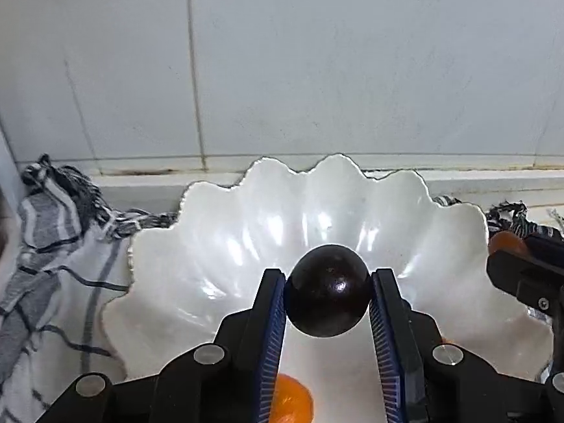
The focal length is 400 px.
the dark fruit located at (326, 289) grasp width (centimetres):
2.5
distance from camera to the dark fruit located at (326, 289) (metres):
0.107
